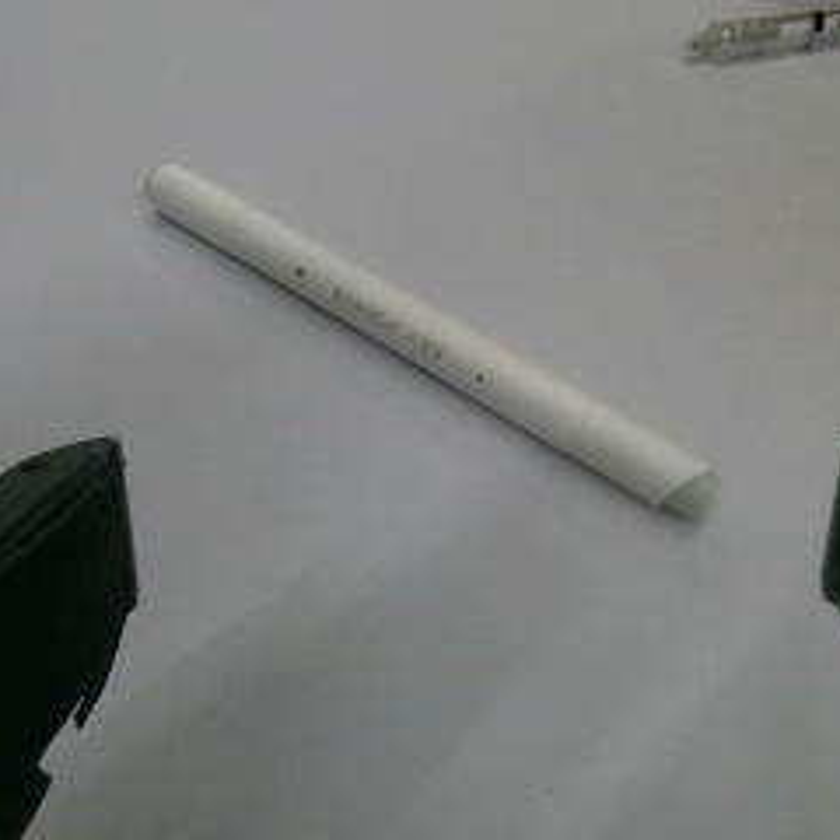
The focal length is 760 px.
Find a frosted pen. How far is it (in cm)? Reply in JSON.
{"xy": [617, 446], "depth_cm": 15.0}
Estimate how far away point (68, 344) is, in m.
0.16
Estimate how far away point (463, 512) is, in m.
0.15
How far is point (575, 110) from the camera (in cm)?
23.9
